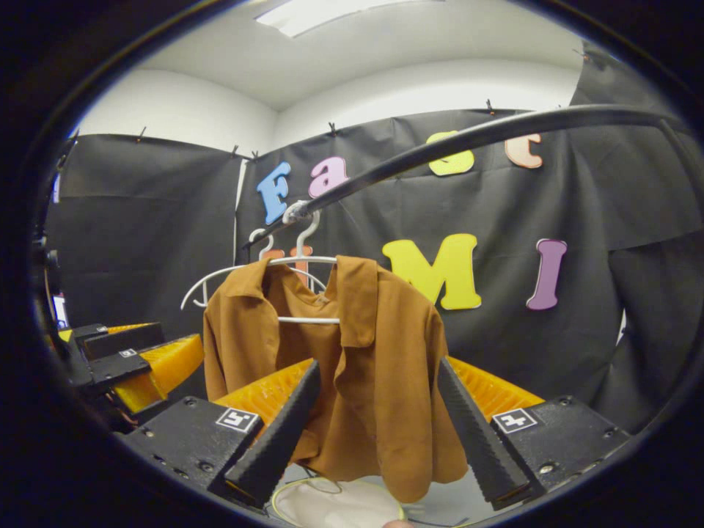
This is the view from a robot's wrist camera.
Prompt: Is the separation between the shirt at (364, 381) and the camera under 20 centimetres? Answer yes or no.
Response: no

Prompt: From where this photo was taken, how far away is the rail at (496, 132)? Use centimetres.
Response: 12.1 centimetres or so.

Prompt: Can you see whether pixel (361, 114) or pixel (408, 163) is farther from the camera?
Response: Pixel (361, 114) is the farther one.

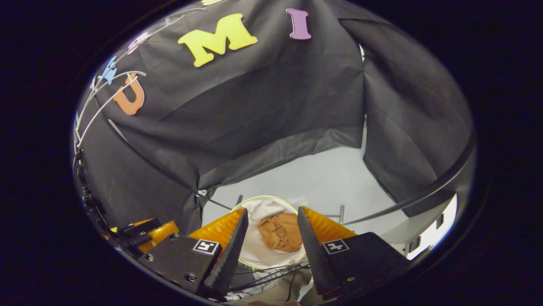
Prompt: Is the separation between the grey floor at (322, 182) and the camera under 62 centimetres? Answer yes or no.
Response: no

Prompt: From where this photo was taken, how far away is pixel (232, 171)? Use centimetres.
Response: 151.7 centimetres or so.

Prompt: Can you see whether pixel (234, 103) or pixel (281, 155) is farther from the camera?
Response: Pixel (281, 155) is the farther one.

